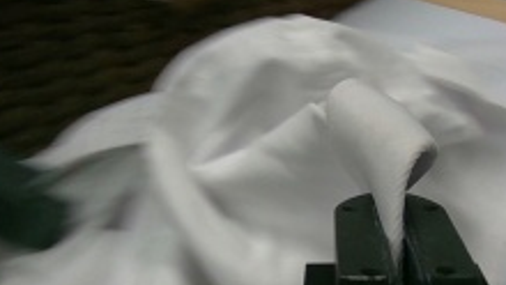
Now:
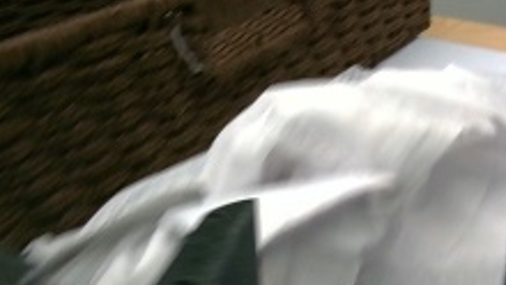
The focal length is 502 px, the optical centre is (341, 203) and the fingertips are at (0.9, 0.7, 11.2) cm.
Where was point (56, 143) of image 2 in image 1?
[9, 60]
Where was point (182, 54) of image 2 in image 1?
out of view
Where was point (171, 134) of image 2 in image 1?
[128, 64]
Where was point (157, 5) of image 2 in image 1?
out of view
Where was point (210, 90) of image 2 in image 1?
[169, 23]
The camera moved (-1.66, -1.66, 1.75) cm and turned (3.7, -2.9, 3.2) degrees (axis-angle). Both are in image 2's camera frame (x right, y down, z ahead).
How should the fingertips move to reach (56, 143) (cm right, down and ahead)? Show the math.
Same point in image 1: (9, 60)
Lens distortion: small
Without the rotation = (9, 60) rotated by (-3.7, 2.9, -3.2) degrees = (43, 115)
Disparity in y = 115 - 143 = -28 px
Pixels from centre = 115 - 203 = -88 px
Depth = (focal length · move down - pixels from centre · move ahead) / disparity = (502 · (-1.66) - (-88) · 1.75) / (-28) = (-833.32 - (-154)) / (-28) = -679.32 / (-28) = 24.3 cm
Right of the camera ≈ -14.0 cm
Down from the camera ≈ -2.9 cm
From the fingertips = (right, down, depth) - fingertips = (-14.0, -2.9, 24.3) - (0.9, 0.7, 11.2) = (-14.9, -3.6, 13.1) cm
Would the fingertips close on that exact spot? no
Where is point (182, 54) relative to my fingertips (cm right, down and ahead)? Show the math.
Same point in image 1: out of view, so can't triangulate
Estimated depth ≈ 26.2 cm
Right of the camera = (x - centre x) · depth / focal length = (182 - 341) · 26.2 / 502 = -8.3 cm
Down from the camera = (y - centre y) · depth / focal length = (54 - 203) · 26.2 / 502 = -7.8 cm
From the fingertips = (right, down, depth) - fingertips = (-8.3, -7.8, 26.2) - (0.9, 0.7, 11.2) = (-9.2, -8.5, 15.0) cm
Would the fingertips close on that exact spot? no
